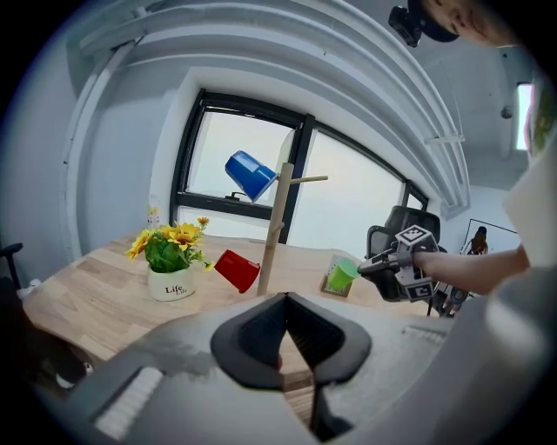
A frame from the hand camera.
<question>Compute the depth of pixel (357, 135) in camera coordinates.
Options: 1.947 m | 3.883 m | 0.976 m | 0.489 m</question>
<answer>0.976 m</answer>
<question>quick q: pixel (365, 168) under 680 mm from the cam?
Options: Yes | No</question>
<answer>No</answer>
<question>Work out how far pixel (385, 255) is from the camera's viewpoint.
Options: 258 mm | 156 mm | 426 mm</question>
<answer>258 mm</answer>
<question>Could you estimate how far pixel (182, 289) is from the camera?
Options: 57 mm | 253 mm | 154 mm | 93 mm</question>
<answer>253 mm</answer>
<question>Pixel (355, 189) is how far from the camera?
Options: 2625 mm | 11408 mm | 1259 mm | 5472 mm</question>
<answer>1259 mm</answer>
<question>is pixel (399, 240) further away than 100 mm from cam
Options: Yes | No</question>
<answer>Yes</answer>
